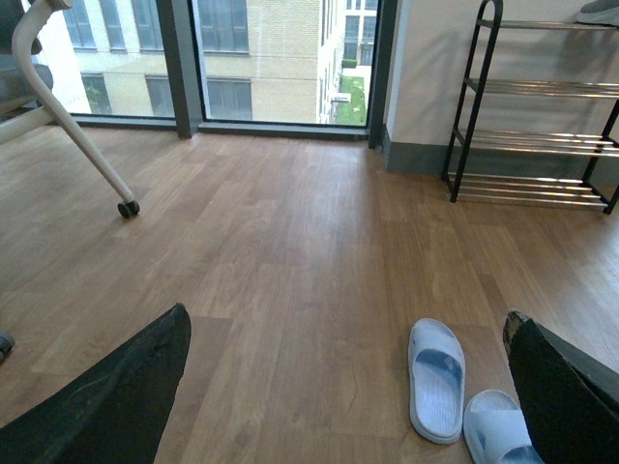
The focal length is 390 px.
Q: What is the depth value of the spot at pixel column 346, row 310?
A: ~31.5 in.
Q: Distance of the spot at pixel column 162, row 126 from the lens?
A: ~70.5 in.
Q: Could you work out the distance between the spot at pixel column 162, row 126 and the spot at pixel column 478, row 42?
A: ~53.4 in.
Q: What's the spatial distance between the spot at pixel column 346, row 310 and the spot at pixel column 602, row 55?
A: ~45.0 in.
Q: Is the spot at pixel column 135, row 228 farther from the camera than the spot at pixel column 478, row 42, or is it the other way around?
A: The spot at pixel column 478, row 42.
Q: What's the range from the camera to the spot at pixel column 560, row 190?
A: ~52.0 in.
